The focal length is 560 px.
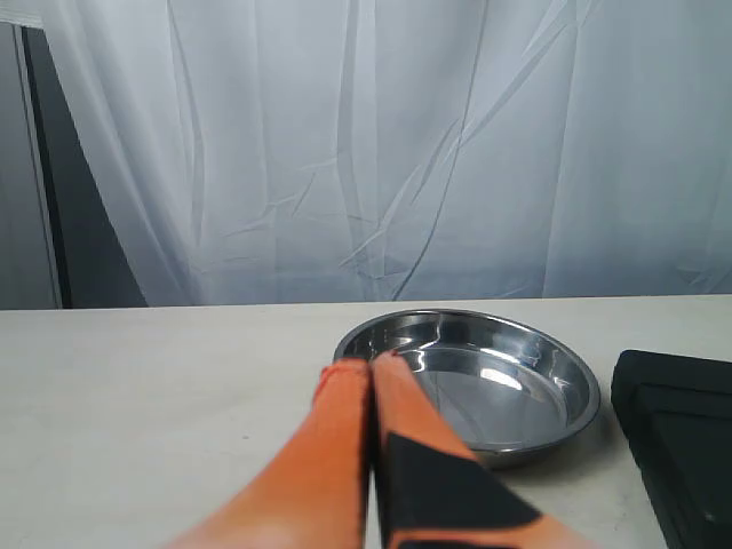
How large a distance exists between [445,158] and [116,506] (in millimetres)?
491

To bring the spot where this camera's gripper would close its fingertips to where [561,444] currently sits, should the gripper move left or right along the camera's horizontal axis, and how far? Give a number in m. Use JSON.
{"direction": "right", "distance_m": 0.124}

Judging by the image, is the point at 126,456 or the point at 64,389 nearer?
the point at 126,456

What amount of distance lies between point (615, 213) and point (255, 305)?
0.47 m

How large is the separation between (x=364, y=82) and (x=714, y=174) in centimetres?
44.9

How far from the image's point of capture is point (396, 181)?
0.68 meters

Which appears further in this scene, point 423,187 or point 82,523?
point 423,187

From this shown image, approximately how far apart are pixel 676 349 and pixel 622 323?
0.06 m

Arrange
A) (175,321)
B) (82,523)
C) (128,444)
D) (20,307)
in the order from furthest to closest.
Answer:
1. (20,307)
2. (175,321)
3. (128,444)
4. (82,523)

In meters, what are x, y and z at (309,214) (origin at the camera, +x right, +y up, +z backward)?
(-0.067, 0.043, -0.694)

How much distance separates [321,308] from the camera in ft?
2.09

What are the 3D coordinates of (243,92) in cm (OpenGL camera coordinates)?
(-13.6, 17.7, -63.7)

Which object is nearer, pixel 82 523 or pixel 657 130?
pixel 82 523

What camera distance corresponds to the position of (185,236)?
2.288ft

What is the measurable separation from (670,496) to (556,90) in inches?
18.17

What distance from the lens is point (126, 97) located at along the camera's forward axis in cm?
63.2

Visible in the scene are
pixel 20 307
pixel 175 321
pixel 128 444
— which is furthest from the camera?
pixel 20 307

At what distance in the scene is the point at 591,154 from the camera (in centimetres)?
68.6

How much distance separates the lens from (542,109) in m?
0.66

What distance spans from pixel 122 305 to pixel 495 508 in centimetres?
80.3

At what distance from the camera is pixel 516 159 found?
0.68 m

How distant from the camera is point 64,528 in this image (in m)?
0.33

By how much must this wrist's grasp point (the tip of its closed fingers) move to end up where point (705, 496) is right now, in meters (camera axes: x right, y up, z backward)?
(0.180, -0.100, -0.182)

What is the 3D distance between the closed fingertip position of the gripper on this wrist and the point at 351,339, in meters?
0.37

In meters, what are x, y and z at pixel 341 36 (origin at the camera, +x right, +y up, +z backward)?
(-0.025, 0.233, -0.619)

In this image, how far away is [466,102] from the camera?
0.65m

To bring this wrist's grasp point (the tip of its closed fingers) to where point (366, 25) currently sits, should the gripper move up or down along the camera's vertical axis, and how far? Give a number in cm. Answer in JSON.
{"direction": "up", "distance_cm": 27.5}
